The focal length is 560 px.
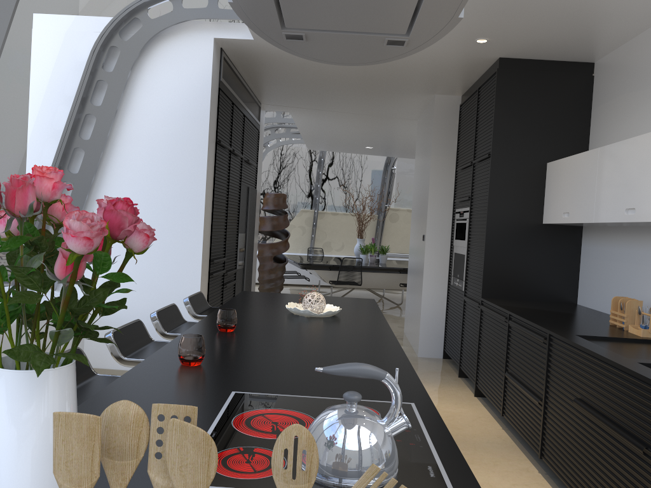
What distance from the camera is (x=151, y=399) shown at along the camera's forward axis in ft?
5.33

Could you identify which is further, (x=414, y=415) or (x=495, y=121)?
(x=495, y=121)

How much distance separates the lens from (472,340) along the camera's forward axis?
16.6ft

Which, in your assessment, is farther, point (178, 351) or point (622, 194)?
point (622, 194)

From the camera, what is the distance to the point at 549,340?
3302 mm

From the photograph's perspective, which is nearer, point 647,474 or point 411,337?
point 647,474

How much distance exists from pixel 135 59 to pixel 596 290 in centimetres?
418

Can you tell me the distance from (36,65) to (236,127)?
2.19 metres

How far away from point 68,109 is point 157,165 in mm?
807

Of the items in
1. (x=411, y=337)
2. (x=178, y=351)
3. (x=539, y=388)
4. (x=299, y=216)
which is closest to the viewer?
(x=178, y=351)

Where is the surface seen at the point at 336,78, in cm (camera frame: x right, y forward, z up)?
(11, 576, 169)

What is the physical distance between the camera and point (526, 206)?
4.79m

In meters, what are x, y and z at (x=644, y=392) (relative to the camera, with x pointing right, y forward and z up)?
(1.30, 2.29, -0.60)

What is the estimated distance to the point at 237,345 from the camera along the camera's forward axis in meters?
2.40

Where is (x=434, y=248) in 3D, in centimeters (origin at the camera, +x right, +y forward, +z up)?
(120, 622, -5)

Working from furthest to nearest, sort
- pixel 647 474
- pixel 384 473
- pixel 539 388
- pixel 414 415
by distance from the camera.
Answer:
pixel 539 388, pixel 647 474, pixel 414 415, pixel 384 473

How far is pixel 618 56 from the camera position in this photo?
14.3ft

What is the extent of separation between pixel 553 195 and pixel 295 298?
228 cm

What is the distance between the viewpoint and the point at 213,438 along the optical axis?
136 centimetres

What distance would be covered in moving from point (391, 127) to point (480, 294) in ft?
13.3

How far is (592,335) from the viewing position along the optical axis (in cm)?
322

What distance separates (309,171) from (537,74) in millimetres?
8158

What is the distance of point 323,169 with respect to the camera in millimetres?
12355
